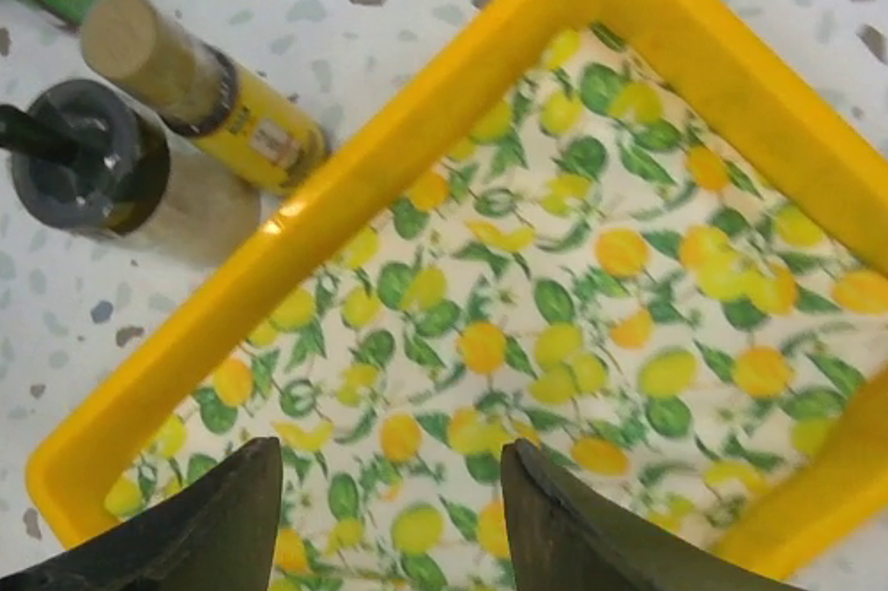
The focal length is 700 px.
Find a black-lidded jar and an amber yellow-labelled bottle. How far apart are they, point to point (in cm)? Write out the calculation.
Black-lidded jar: at (138, 188), depth ≈ 27.9 cm
Amber yellow-labelled bottle: at (206, 96), depth ≈ 25.5 cm
Gap in the image plane ≈ 4.4 cm
Depth gap = 27.9 - 25.5 = 2.4 cm
Total distance = √(gap in the image plane² + depth gap²) = √(4.4² + 2.4²) = 5.0 cm
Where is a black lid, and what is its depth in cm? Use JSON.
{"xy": [99, 193], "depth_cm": 27.5}
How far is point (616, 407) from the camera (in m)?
0.301
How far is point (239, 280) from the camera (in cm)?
31.3
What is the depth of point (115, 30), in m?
0.224
